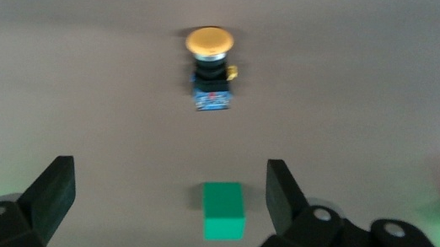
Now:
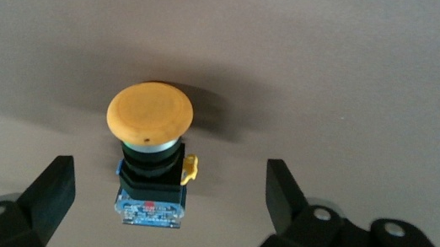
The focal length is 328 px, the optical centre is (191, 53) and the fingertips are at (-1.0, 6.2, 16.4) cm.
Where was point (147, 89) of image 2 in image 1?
[208, 30]
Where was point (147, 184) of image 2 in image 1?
[210, 81]
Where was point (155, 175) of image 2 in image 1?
[214, 75]
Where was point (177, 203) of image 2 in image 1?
[227, 91]
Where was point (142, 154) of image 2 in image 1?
[206, 62]
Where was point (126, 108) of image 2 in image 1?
[197, 39]
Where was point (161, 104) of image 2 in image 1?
[215, 36]
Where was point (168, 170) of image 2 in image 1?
[221, 72]
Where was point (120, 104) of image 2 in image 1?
[193, 37]
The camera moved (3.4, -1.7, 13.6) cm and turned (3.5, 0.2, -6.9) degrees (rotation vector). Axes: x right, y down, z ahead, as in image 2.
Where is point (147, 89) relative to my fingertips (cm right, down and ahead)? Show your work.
In image 1: (208, 30)
Lens distortion: small
Without the rotation = (208, 30) rotated by (-3.5, -0.2, 6.9) degrees = (208, 52)
Disparity in x = 208 - 147 = 61 px
Pixels from centre = 208 - 191 = 17 px
Depth = (focal length * move right - pixels from centre * move ahead) / disparity = (328 * 3.4 - 17 * 13.6) / 61 = (1115.2 - 231.2) / 61 = 884 / 61 = 14.5 cm
Right of the camera = (x - centre x) * depth / focal length = (147 - 191) * 14.5 / 328 = -1.9 cm
Down from the camera = (y - centre y) * depth / focal length = (89 - 53) * 14.5 / 328 = 1.6 cm
Offset = (right, down, depth) - fingertips = (-1.9, 1.6, 14.5) - (-1.0, 6.2, 16.4) = (-0.9, -4.6, -1.9) cm
Between the fingers? no
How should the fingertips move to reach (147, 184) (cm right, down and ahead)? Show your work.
In image 1: (210, 81)
Lens distortion: small
Without the rotation = (210, 81) rotated by (-3.5, -0.2, 6.9) degrees = (204, 103)
Disparity in y = 103 - 184 = -81 px
Pixels from centre = 103 - 53 = 50 px
Depth = (focal length * move down - pixels from centre * move ahead) / disparity = (328 * (-1.7) - 50 * 13.6) / (-81) = (-557.6 - 680) / (-81) = -1237.6 / (-81) = 15.3 cm
Right of the camera = (x - centre x) * depth / focal length = (147 - 191) * 15.3 / 328 = -2.1 cm
Down from the camera = (y - centre y) * depth / focal length = (184 - 53) * 15.3 / 328 = 6.1 cm
Offset = (right, down, depth) - fingertips = (-2.1, 6.1, 15.3) - (-1.0, 6.2, 16.4) = (-1.1, -0.1, -1.1) cm
Between the fingers? yes
